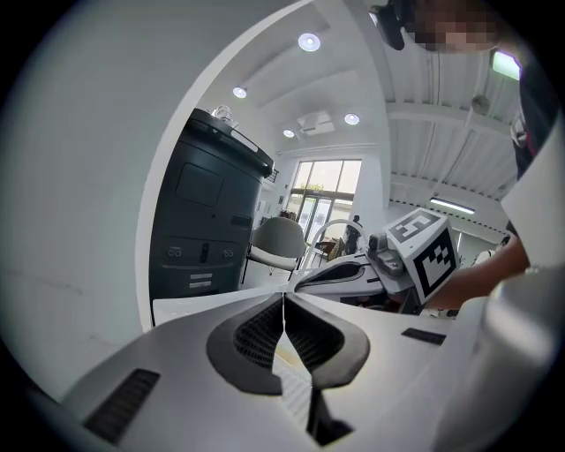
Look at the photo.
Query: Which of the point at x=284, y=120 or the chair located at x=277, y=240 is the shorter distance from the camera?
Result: the chair located at x=277, y=240
